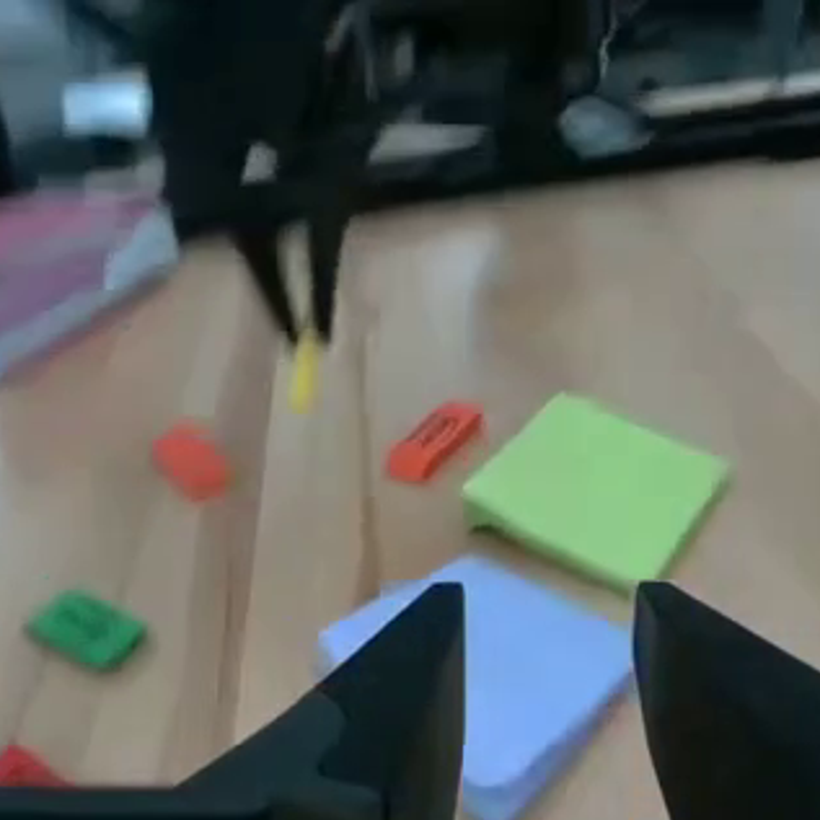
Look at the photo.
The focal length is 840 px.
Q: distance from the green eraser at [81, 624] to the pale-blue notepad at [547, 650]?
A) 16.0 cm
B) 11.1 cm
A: A
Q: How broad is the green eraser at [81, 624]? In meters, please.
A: 0.022 m.
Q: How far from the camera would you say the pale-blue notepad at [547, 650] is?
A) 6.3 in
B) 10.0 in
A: B
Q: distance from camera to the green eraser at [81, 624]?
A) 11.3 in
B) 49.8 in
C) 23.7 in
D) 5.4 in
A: A
